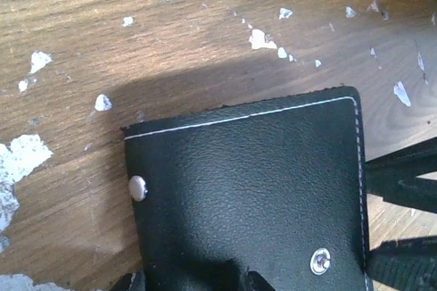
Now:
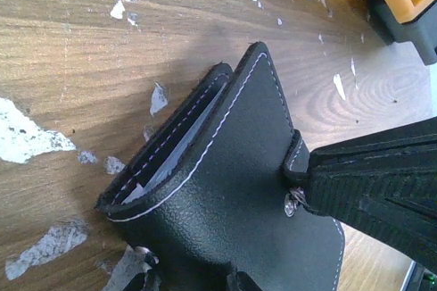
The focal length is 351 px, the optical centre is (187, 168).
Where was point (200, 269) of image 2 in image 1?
moved
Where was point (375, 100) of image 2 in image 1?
out of view
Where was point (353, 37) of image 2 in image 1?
[420, 25]
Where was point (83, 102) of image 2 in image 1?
[115, 253]
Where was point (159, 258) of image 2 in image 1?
moved
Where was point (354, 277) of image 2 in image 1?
out of view
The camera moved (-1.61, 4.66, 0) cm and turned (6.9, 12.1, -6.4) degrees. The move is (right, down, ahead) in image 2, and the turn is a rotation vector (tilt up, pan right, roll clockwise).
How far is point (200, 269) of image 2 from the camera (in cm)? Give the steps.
In image 1: it moved, so can't triangulate
Depth ≈ 8.7 cm
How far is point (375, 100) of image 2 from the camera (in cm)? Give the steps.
In image 1: out of view, so can't triangulate
Depth ≈ 28.5 cm
